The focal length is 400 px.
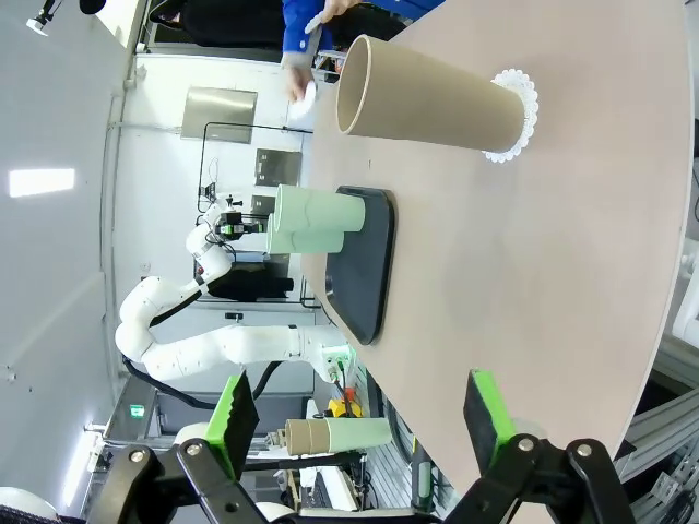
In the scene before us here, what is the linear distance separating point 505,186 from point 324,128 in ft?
2.735

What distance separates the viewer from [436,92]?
286 millimetres

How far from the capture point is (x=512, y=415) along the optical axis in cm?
32.7

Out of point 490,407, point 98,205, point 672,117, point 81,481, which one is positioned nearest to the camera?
point 490,407

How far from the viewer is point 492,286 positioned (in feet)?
1.222

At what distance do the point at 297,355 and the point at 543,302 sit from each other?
37.19 inches

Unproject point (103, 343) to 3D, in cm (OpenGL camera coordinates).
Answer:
(-279.5, -78.7, -373.9)

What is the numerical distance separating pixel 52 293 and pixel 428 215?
10.750 ft

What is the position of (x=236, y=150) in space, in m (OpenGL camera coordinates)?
(-1.319, 1.361, -4.137)

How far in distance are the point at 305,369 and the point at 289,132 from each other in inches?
113.62

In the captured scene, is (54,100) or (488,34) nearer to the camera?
(488,34)

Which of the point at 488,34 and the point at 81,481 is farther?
the point at 81,481

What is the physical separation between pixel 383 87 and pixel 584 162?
16.3cm

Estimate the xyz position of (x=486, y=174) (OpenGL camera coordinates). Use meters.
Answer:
(0.135, 0.101, -0.384)

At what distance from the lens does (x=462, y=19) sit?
413 millimetres

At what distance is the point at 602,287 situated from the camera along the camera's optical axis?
0.802 feet

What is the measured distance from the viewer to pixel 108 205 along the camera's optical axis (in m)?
3.602

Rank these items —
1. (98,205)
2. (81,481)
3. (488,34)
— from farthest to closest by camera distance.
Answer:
(98,205) > (81,481) > (488,34)

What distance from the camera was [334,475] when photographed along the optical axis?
114.8 centimetres

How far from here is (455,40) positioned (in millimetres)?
431

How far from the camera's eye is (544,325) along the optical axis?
0.985 feet

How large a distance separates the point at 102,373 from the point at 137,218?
5.837 feet

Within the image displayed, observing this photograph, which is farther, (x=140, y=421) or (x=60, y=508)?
(x=140, y=421)
